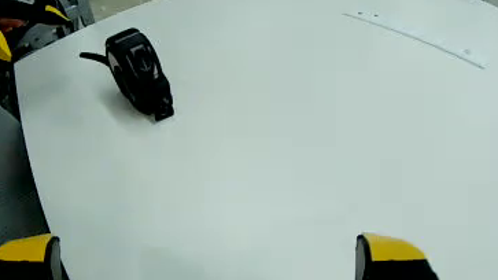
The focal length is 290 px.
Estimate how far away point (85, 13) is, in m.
1.028
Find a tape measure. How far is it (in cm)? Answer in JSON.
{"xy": [139, 69], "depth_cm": 30.4}
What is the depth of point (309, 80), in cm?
34.7
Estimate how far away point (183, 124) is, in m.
0.312
